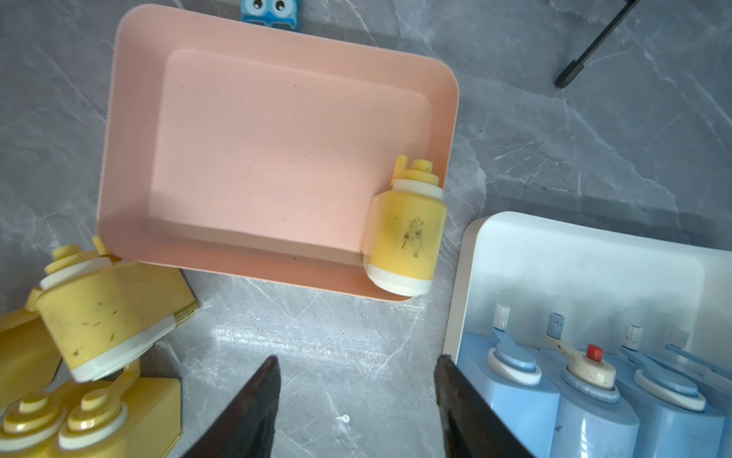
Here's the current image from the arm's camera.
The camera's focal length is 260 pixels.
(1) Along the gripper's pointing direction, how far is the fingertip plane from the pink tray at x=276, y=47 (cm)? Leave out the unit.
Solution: 19.4
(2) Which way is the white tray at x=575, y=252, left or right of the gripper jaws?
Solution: right
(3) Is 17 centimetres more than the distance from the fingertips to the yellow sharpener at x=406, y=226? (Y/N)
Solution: Y
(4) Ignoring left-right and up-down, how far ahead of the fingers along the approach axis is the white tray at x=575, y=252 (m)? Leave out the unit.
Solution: 0.155
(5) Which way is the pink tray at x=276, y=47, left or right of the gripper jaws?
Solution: left
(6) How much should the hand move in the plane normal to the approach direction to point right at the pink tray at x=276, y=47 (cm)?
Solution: left by 7.1, then up by 11.5
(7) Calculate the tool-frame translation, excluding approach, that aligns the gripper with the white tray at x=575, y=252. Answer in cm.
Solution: right by 21.3, then down by 5.0
